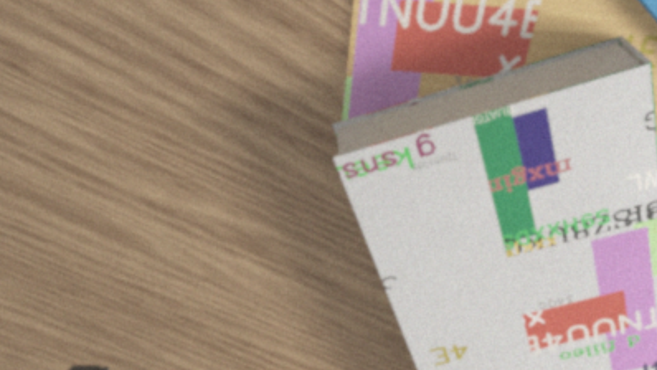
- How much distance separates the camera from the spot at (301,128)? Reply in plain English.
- Along the camera's viewing axis, the spot at (301,128) is 267 mm out.
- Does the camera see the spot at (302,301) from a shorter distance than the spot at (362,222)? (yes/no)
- No
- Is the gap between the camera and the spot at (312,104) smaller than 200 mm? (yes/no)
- No
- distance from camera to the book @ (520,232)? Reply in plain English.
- The book @ (520,232) is at a depth of 262 mm.
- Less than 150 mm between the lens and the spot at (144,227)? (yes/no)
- No
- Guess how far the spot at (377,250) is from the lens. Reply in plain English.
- The depth of the spot at (377,250) is 267 mm.
